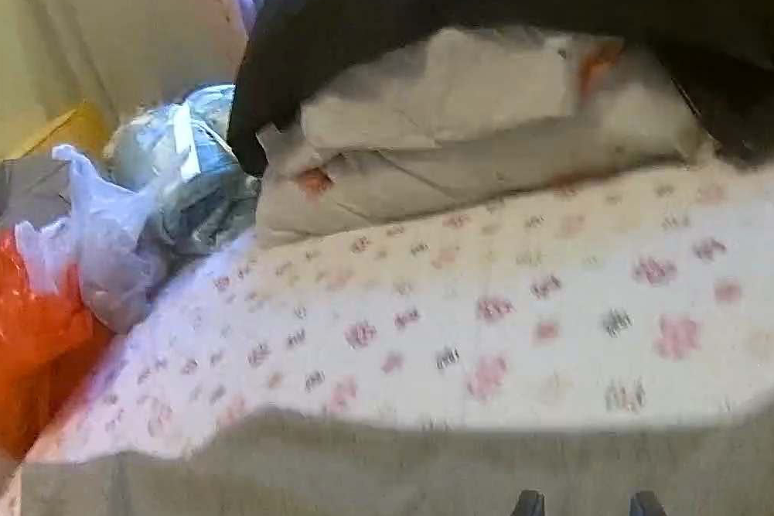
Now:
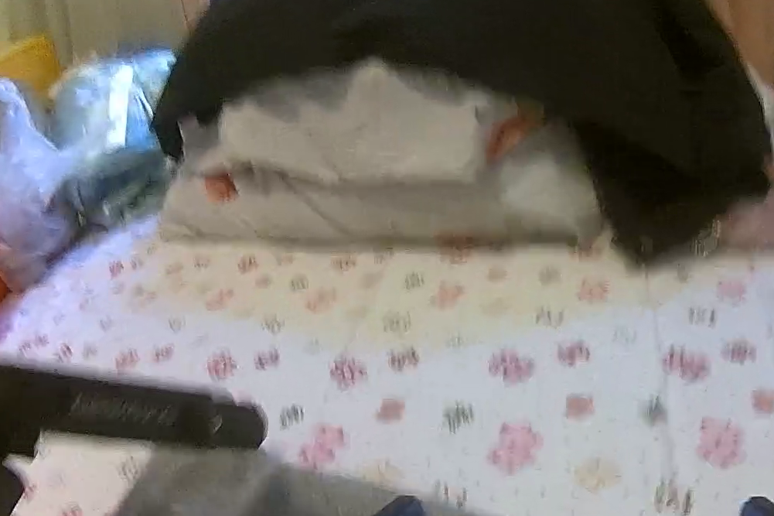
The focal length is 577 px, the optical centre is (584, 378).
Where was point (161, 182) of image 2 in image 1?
[245, 200]
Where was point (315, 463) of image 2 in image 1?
[483, 394]
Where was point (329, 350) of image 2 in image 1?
[468, 295]
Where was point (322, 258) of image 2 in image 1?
[434, 221]
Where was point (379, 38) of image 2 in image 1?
[446, 5]
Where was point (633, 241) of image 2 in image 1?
[735, 146]
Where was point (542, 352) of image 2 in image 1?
[678, 253]
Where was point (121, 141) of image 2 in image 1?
[195, 169]
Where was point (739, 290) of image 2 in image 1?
out of view
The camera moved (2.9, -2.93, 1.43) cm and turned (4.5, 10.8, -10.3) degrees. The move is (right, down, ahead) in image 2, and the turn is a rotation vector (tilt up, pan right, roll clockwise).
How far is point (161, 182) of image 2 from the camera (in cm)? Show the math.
Match in image 1: (245, 200)
Lens distortion: too large to triangulate
Estimated depth ≈ 67.2 cm
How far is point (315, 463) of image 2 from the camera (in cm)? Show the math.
Match in image 1: (483, 394)
Lens distortion: too large to triangulate
Estimated depth ≈ 28.5 cm
